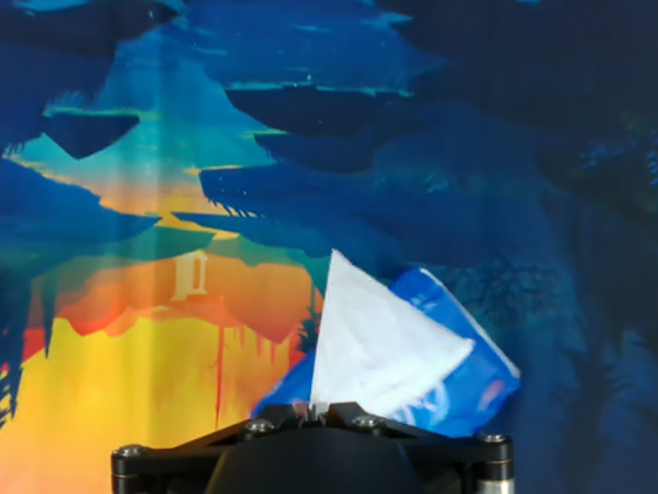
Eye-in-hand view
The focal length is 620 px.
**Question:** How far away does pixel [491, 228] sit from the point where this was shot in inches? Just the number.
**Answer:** 16.0

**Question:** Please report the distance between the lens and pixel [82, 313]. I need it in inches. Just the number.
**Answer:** 15.2

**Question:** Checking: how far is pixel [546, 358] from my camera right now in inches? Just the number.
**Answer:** 16.4

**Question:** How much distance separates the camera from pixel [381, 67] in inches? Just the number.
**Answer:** 15.6

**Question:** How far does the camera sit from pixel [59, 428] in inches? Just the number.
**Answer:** 15.3

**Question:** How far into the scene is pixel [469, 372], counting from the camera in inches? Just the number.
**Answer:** 14.3

